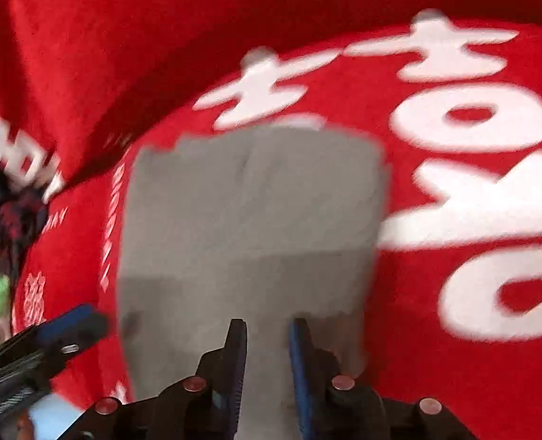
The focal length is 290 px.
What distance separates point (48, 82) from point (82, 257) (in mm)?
310

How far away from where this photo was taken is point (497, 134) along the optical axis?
0.169 m

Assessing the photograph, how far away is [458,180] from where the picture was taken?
179mm

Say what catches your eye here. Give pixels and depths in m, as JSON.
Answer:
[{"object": "red blanket", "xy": [486, 382], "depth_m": 0.136}]

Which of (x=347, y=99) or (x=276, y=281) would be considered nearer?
(x=276, y=281)

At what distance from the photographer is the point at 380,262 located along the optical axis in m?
0.191

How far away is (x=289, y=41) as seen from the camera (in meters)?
0.276

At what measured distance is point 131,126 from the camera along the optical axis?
1.263ft

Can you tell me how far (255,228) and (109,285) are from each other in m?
0.317

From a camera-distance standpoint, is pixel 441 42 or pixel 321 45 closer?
pixel 441 42

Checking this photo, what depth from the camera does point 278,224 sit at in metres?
0.191

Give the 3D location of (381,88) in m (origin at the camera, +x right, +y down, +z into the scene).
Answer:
(0.098, -0.120, 0.231)

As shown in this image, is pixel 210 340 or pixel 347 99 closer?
pixel 210 340

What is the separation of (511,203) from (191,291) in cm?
24.7

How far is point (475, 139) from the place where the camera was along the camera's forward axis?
179 mm

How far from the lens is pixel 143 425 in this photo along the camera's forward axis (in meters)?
0.059

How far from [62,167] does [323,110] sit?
504 mm

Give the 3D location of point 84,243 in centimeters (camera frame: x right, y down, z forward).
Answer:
(-33.7, 3.3, 45.4)
